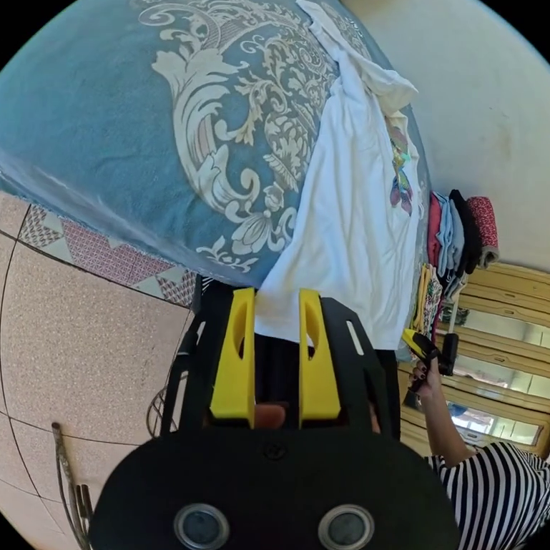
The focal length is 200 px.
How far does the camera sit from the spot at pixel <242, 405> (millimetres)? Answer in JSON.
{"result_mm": 59}
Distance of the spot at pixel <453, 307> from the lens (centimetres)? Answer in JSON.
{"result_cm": 119.9}
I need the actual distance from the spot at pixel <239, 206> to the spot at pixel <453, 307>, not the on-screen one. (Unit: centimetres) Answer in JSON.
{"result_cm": 181.7}
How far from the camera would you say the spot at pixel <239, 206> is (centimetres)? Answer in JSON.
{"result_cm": 13.0}
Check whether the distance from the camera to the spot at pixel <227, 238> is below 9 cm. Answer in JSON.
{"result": false}
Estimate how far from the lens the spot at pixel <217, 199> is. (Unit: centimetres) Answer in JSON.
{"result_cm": 12.0}
